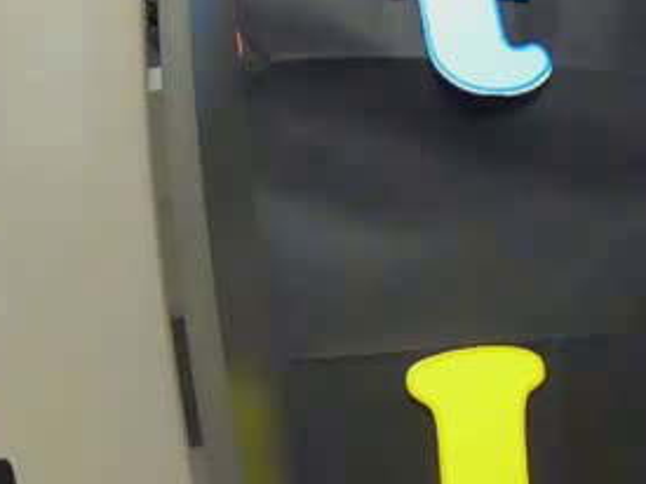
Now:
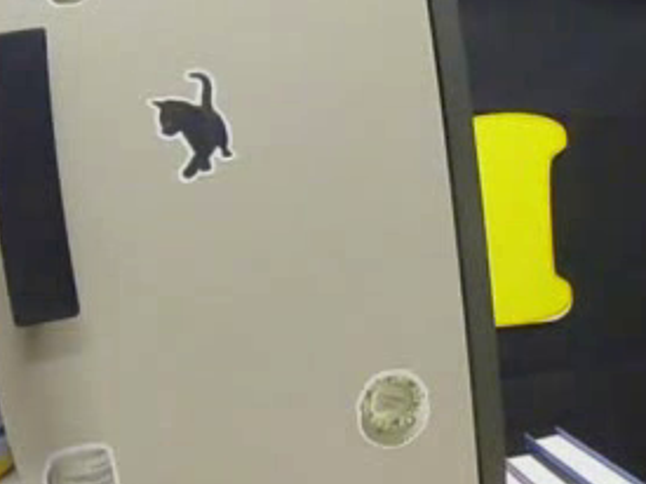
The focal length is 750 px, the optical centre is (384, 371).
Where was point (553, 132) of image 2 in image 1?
[527, 364]
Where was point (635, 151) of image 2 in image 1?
[626, 377]
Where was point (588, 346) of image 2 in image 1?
out of view
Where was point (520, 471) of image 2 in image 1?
out of view
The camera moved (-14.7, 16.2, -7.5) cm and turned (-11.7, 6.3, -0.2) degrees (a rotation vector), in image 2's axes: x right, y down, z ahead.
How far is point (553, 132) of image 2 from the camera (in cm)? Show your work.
Match in image 1: (527, 364)
Lens distortion: too large to triangulate
Estimated depth ≈ 89.1 cm
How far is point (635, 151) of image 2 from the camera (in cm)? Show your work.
Match in image 1: (626, 377)
Lens distortion: too large to triangulate
Estimated depth ≈ 93.8 cm
